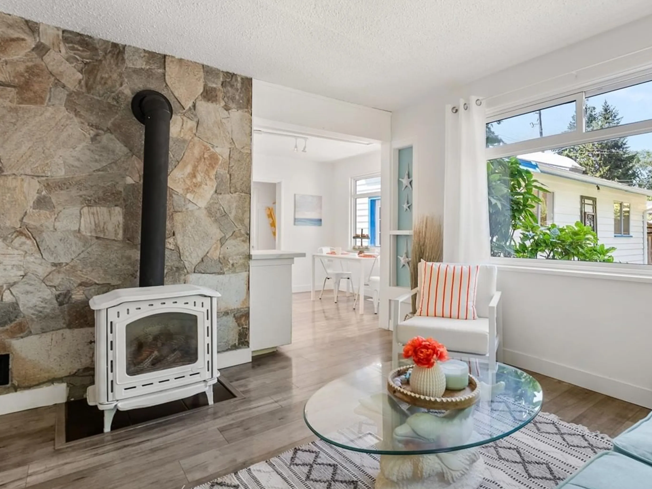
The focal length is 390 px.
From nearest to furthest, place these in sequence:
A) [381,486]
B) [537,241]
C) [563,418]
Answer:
[381,486], [563,418], [537,241]

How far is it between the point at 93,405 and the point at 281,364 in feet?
4.36

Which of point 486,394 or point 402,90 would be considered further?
point 402,90

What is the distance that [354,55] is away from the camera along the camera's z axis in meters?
3.03

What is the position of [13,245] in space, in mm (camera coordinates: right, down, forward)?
(-1951, 9, 2613)

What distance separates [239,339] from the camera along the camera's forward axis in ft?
11.2

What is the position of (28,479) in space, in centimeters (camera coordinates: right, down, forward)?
(-132, 105, 185)

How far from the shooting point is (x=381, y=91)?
382cm

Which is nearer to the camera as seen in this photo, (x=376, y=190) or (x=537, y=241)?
(x=537, y=241)

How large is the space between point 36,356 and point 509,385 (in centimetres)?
285

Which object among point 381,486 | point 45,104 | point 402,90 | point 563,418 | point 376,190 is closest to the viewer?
point 381,486

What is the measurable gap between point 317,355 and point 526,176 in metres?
2.40

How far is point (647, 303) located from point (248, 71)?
135 inches

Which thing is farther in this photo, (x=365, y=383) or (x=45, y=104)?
(x=45, y=104)

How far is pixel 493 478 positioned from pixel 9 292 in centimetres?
295

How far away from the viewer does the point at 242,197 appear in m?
3.47

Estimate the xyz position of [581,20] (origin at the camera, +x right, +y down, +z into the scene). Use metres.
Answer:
(1.66, -1.46, 2.43)

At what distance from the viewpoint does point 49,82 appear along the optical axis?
2718mm

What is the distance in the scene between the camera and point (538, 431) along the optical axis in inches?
80.7

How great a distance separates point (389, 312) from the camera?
14.1 ft

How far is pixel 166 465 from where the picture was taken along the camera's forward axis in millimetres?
1916

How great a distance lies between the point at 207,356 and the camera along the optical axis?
2.59 m

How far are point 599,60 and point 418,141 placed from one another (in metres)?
1.76
